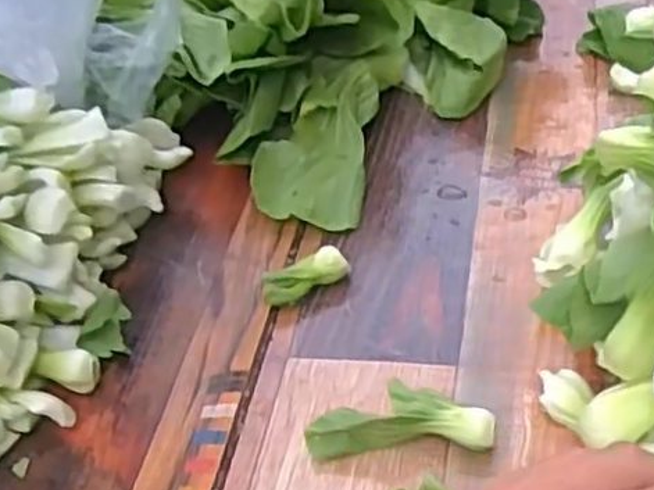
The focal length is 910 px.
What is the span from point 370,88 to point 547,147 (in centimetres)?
13.2

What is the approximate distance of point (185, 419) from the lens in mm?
486

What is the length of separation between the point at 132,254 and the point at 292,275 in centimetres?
12.3

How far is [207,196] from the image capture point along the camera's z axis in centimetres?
64.5

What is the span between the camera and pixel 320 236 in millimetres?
590

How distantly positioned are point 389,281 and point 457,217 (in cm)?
7.4

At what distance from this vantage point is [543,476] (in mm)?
314

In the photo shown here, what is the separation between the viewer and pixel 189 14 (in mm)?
667

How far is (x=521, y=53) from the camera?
74.2cm

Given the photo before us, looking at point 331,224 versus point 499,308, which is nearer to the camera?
point 499,308

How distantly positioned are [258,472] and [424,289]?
6.14 inches

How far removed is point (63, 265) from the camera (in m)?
0.533

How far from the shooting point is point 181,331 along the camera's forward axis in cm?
54.1

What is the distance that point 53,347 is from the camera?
1.704 feet

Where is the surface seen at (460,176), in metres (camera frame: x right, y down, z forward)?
(0.092, -0.045, 0.626)

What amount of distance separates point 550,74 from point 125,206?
34.5 centimetres

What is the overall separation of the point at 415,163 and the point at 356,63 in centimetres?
8.5

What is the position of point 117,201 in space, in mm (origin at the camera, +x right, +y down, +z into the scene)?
(-129, -25, 576)

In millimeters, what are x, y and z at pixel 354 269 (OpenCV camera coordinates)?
(18, 16, 560)
